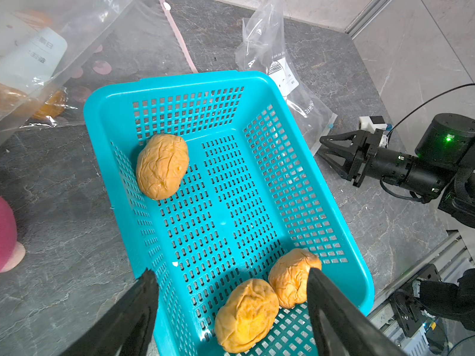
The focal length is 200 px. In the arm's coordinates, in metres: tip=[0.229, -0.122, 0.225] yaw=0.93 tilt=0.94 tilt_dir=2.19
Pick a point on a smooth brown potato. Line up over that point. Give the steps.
Smooth brown potato: at (248, 313)
Spot straight below the gripper: (174, 269)
Gap right in the image ≈ 0.083 m
Gap up in the image ≈ -0.045 m
Image right, in the arm's axes = (cos(yaw), sin(yaw)) = (cos(0.93), sin(0.93)) = (0.598, 0.802)
Image up, in the arm's axes = (-sin(yaw), cos(yaw)) = (-0.802, 0.598)
Move = gap right × image right + gap up × image up = 0.083 × (0.598, 0.802) + (-0.045) × (-0.802, 0.598) = (0.086, 0.040) m
New position = tip + move = (0.229, -0.122) + (0.086, 0.040) = (0.315, -0.082) m
Distance to move = √(0.086² + 0.040²) = 0.095 m
Lined up before moving (within 0.02 m)? 0.095 ≥ 0.02, so no
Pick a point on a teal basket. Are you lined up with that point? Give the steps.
Teal basket: at (252, 205)
Spot straight below the gripper: (174, 269)
Gap right in the image ≈ 0.124 m
Gap up in the image ≈ 0.094 m
Image right, in the arm's axes = (cos(yaw), sin(yaw)) = (cos(0.93), sin(0.93)) = (0.598, 0.802)
Image up, in the arm's axes = (-sin(yaw), cos(yaw)) = (-0.802, 0.598)
Move = gap right × image right + gap up × image up = 0.124 × (0.598, 0.802) + 0.094 × (-0.802, 0.598) = (-0.001, 0.156) m
New position = tip + move = (0.229, -0.122) + (-0.001, 0.156) = (0.228, 0.034) m
Distance to move = √((-0.001)² + 0.156²) = 0.156 m
Lined up (within 0.02 m)? 0.156 ≥ 0.02, so no
